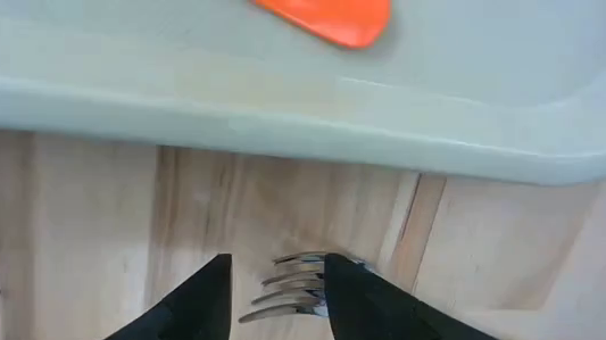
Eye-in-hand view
- What is the distance that the fingertips are from the tines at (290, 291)? (in m) Leave out the unit.
= 0.025
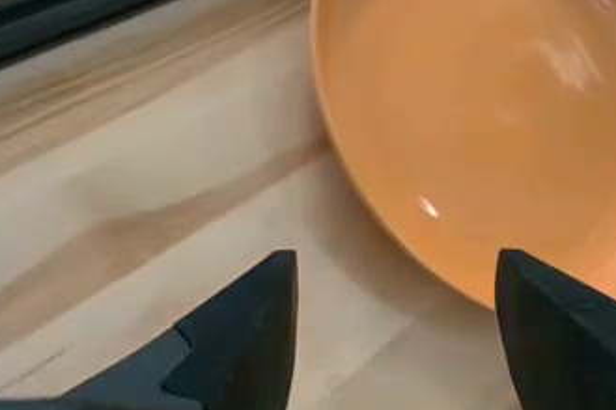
- What is the distance that the fingertips are from the plate at (497, 77)? (in m) Leave out the unit.
= 0.256
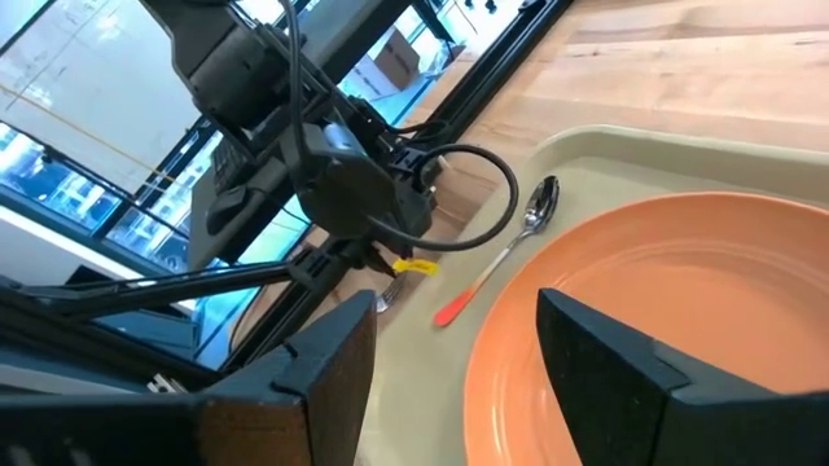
- What is the distance that the fingertips are from the spoon at (535, 212)? (in m) Leave out the unit.
= 0.297
